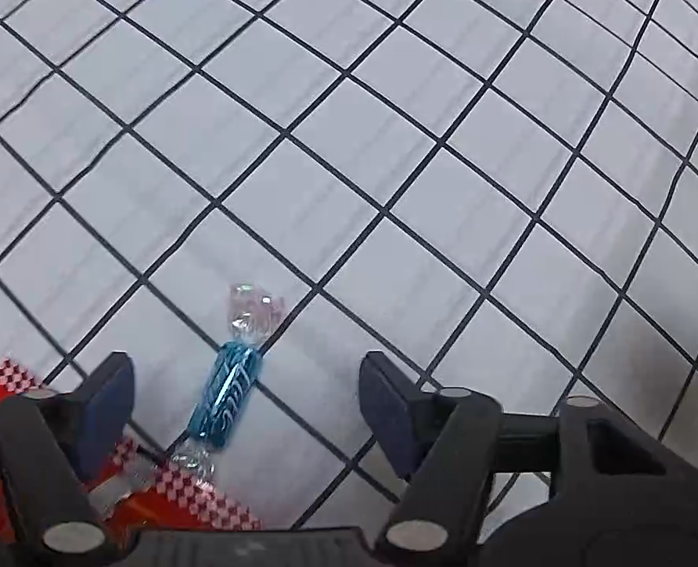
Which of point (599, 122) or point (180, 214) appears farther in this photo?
point (599, 122)

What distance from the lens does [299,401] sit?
0.17m

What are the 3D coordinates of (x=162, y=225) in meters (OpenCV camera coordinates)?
(-0.060, -0.018, 0.181)

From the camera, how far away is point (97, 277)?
0.17 m

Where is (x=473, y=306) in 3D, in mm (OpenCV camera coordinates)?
(40, 8, 187)

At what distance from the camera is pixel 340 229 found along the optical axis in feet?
0.62

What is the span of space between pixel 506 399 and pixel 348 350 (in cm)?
5.3

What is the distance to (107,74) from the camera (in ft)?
0.64

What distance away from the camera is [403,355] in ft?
0.59

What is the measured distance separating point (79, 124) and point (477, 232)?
0.14 metres

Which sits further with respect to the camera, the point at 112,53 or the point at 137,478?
the point at 112,53

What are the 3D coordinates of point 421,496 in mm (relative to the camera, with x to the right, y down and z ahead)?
(10, 28, 74)

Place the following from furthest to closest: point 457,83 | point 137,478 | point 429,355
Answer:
point 457,83 > point 429,355 > point 137,478

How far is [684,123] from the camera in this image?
220 millimetres

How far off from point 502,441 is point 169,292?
0.12 metres

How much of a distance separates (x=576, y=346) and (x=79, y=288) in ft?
0.54

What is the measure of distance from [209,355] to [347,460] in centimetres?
5.2

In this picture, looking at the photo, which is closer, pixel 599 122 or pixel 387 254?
pixel 387 254

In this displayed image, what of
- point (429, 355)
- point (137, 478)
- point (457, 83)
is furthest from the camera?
point (457, 83)

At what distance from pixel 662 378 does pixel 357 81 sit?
6.10 inches

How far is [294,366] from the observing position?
0.572 feet

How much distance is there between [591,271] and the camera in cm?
19.6

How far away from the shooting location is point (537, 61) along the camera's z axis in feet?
0.71
